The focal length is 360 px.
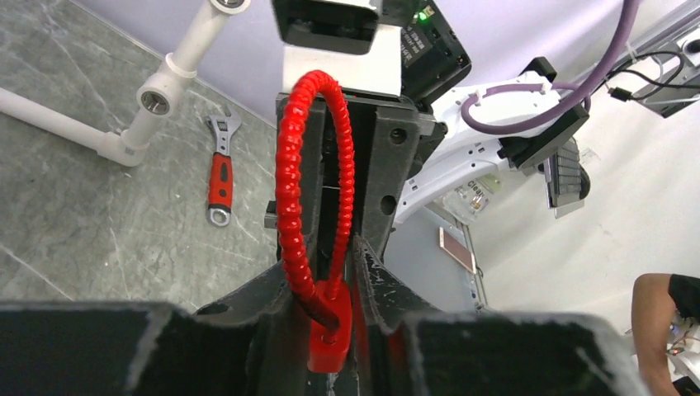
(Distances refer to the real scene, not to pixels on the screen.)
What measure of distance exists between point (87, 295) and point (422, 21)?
415 millimetres

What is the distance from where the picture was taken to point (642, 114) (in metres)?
1.020

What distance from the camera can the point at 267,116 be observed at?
0.774m

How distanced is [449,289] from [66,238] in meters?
0.741

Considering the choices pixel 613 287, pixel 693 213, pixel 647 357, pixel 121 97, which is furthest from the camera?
pixel 613 287

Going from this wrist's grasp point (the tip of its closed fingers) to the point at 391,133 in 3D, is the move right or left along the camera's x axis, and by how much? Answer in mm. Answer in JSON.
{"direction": "right", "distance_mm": 26}

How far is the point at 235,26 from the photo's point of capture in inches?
25.15

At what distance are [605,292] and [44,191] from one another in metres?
2.204

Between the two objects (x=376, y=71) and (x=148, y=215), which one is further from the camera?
(x=148, y=215)

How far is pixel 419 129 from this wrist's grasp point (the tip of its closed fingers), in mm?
64

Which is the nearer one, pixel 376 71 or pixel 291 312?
pixel 291 312

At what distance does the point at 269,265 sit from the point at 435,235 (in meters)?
0.534

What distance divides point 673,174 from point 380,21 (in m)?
1.500

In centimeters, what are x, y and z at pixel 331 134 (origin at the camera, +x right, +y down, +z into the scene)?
(-0.9, -3.2, 17.3)

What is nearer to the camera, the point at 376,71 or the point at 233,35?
the point at 376,71

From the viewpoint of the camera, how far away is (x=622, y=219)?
1380 millimetres

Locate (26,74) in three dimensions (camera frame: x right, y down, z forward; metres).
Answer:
(-0.414, -0.162, 0.454)

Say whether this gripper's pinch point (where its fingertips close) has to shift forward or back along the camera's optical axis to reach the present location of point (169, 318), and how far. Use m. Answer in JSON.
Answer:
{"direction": "back", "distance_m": 0.113}

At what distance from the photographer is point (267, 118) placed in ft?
2.546

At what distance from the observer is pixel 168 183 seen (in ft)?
1.660

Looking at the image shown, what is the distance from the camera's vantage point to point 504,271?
5.440 ft

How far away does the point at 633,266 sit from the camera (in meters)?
1.613

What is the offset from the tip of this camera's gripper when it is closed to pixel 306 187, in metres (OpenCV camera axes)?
(-0.014, -0.023, 0.017)

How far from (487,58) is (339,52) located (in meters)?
0.670

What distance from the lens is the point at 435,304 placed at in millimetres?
784

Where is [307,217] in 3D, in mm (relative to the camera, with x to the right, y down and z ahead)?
(-20, 8, 168)

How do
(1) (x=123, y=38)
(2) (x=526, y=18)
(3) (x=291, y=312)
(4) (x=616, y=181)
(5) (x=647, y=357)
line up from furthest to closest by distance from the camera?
1. (4) (x=616, y=181)
2. (5) (x=647, y=357)
3. (2) (x=526, y=18)
4. (1) (x=123, y=38)
5. (3) (x=291, y=312)
